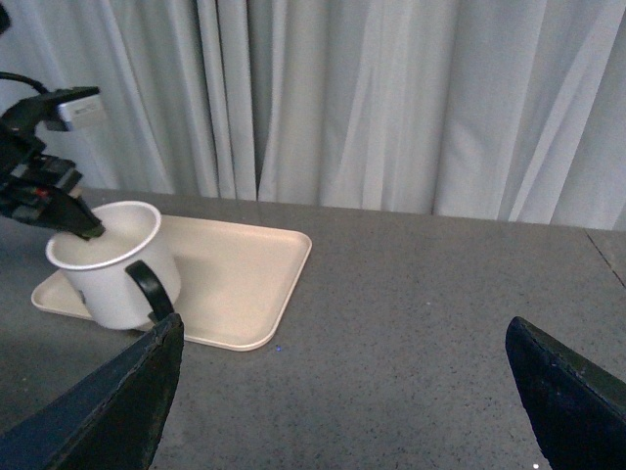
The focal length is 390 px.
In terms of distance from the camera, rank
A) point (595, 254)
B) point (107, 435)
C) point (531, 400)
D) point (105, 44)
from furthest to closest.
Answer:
point (105, 44) > point (595, 254) > point (531, 400) > point (107, 435)

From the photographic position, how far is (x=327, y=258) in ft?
1.775

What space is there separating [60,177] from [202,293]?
0.204m

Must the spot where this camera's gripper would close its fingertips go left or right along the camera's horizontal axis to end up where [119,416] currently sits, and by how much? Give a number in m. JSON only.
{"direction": "left", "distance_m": 0.044}

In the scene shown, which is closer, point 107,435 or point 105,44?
point 107,435

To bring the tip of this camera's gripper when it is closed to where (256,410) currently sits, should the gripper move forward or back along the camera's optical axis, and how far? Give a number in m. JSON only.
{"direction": "forward", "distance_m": 0.244}

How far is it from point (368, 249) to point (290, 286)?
137mm

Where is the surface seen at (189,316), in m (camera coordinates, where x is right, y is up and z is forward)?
(-0.141, -0.088, 0.443)

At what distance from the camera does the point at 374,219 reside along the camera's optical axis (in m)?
0.632

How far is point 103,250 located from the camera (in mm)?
399

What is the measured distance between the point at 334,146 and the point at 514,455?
1.452ft

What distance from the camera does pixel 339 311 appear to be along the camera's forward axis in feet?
1.478

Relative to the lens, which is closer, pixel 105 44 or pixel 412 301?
pixel 412 301

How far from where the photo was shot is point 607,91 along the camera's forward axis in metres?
0.474

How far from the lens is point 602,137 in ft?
1.654

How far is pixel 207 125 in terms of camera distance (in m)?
0.626

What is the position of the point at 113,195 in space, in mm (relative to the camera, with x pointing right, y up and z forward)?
(-369, 82, 717)

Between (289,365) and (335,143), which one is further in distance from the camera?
(335,143)

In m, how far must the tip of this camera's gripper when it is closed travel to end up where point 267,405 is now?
0.283

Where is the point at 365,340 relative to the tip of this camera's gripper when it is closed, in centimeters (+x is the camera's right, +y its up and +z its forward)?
(4.7, -8.4, 31.2)

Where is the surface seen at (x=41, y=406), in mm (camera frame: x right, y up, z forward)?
(-247, -152, 350)

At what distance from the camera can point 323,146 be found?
23.87 inches

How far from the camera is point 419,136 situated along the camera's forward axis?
58.4cm

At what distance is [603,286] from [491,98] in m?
0.276

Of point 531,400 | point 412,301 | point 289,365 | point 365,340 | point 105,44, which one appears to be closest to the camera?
point 531,400

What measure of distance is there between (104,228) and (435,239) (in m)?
0.437

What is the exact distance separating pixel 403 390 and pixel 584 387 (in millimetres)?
311
